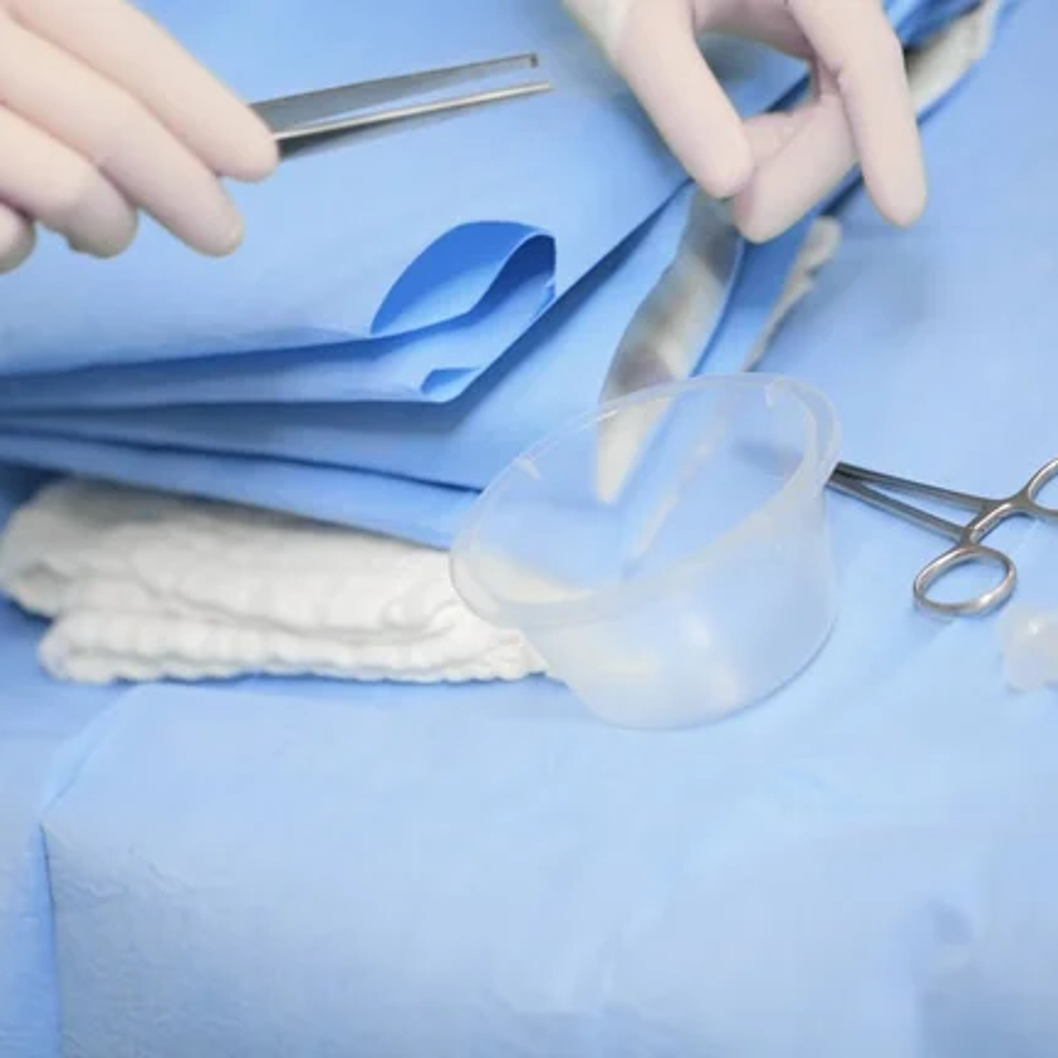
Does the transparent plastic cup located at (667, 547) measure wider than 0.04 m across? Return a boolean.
true

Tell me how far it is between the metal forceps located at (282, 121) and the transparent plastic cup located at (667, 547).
roughly 0.132 m

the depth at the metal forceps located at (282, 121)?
roughly 0.540 m

